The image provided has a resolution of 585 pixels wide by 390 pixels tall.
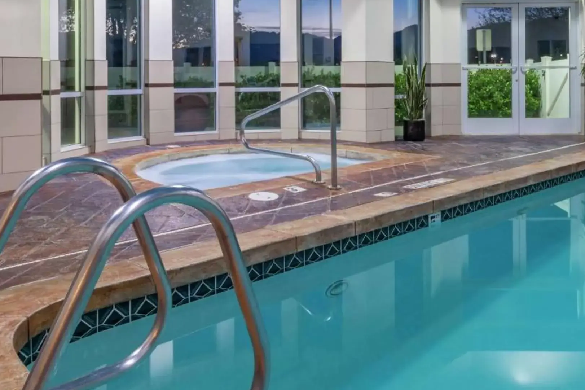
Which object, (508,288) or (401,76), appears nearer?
(508,288)

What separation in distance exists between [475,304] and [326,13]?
25.2 ft

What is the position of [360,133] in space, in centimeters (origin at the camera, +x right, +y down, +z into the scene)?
(97, -87, 978)

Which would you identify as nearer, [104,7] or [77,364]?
[77,364]

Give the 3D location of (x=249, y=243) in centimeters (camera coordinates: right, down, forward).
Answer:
(-25, 29, 417)

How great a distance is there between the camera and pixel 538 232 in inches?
221

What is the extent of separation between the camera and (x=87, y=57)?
30.0 ft

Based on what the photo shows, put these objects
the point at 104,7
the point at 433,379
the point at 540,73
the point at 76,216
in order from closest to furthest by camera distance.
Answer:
the point at 433,379, the point at 76,216, the point at 104,7, the point at 540,73

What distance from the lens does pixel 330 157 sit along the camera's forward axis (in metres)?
8.45

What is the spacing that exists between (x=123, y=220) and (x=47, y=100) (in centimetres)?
699

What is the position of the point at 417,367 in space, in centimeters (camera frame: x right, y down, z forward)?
(57, 79, 317)

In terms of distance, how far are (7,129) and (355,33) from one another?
5149 mm

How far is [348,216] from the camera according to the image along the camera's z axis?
4926 millimetres

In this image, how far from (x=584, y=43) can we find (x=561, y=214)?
5.68 m

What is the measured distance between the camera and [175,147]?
9.40 metres

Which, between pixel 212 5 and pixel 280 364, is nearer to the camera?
pixel 280 364

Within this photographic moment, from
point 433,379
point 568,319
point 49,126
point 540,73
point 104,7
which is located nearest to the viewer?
point 433,379

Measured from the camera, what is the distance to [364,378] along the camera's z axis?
3057mm

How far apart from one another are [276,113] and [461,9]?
11.4ft

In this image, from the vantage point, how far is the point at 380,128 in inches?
388

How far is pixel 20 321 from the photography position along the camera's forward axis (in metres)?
2.93

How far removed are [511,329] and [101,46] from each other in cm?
719

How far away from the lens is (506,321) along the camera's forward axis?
146 inches
